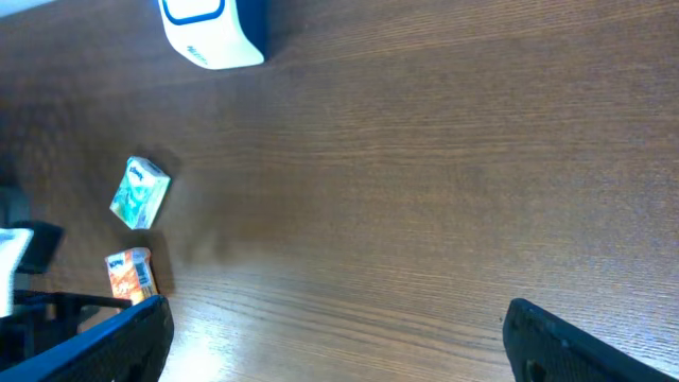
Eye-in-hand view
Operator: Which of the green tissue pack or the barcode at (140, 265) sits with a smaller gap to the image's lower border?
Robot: the barcode
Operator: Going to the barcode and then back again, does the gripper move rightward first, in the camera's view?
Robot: no
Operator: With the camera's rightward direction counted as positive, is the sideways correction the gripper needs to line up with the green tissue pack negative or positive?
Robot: negative
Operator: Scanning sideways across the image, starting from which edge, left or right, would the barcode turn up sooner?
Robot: left
